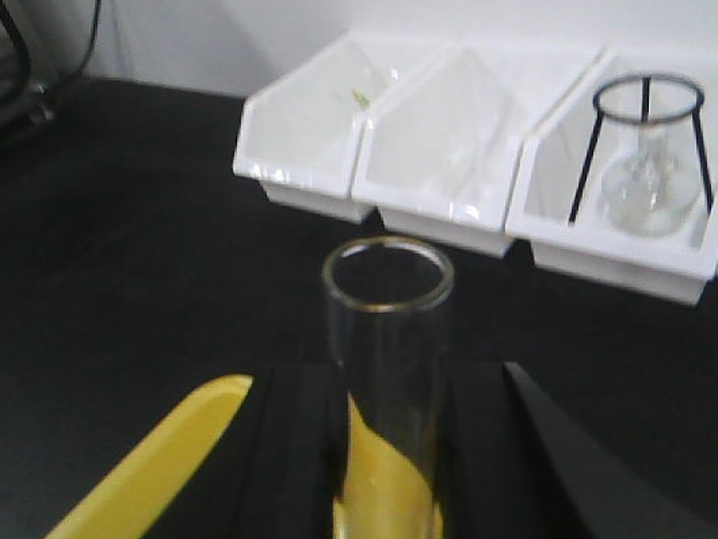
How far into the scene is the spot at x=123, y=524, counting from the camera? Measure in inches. 18.2 inches
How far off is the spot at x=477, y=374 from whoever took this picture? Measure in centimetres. 11.4 centimetres
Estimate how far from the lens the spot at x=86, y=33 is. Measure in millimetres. 1135 millimetres
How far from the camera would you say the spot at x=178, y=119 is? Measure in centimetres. 99.5 centimetres
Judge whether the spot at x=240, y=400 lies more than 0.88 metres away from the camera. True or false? false
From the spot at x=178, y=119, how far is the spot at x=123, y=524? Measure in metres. 0.670 metres
